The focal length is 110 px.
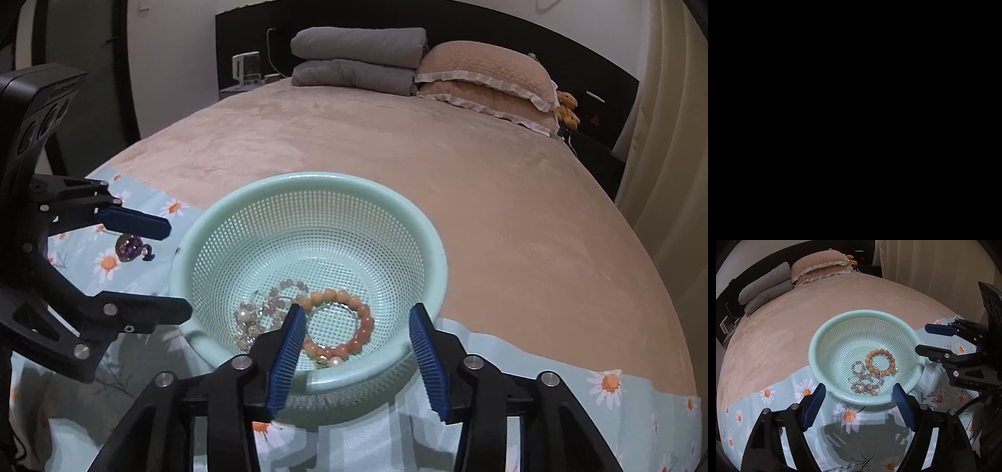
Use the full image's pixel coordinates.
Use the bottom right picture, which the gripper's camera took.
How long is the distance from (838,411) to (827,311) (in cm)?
36.0

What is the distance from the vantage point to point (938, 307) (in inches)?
17.71

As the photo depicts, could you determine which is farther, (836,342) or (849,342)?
(849,342)

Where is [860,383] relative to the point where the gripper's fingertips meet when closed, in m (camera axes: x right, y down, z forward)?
(0.005, 0.020, 0.087)

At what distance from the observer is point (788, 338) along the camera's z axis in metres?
0.31

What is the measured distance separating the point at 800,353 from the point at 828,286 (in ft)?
2.03

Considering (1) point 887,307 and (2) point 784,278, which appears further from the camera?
(2) point 784,278

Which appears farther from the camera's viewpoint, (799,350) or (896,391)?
(799,350)

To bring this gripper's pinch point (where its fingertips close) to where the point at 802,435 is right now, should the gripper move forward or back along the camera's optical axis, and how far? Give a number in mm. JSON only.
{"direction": "back", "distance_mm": 82}

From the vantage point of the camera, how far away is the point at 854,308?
15.62 inches

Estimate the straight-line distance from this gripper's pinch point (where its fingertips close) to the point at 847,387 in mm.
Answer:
89

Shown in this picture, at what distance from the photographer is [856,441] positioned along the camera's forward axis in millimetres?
148

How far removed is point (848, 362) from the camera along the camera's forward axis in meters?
0.25

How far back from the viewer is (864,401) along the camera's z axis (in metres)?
0.13

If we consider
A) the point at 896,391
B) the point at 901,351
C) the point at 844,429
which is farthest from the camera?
the point at 901,351

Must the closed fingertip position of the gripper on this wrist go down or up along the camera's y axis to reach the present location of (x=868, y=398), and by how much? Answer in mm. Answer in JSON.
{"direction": "down", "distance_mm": 19}

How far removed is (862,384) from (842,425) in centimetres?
9.1

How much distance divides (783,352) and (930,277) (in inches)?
53.46

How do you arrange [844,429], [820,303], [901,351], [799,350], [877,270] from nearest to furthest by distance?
[844,429] → [901,351] → [799,350] → [820,303] → [877,270]

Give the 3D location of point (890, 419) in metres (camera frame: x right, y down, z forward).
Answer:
(0.060, 0.117, 0.173)

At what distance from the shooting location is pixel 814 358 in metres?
0.17

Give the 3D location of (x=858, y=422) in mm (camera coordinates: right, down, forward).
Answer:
(0, 119, 171)

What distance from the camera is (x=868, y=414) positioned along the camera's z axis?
7.10 inches

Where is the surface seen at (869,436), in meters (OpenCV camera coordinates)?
(0.019, 0.141, 0.155)

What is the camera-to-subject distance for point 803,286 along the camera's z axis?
0.79 metres

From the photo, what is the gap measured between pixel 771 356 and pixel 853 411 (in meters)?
0.29

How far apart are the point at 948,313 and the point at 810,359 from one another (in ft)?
2.21
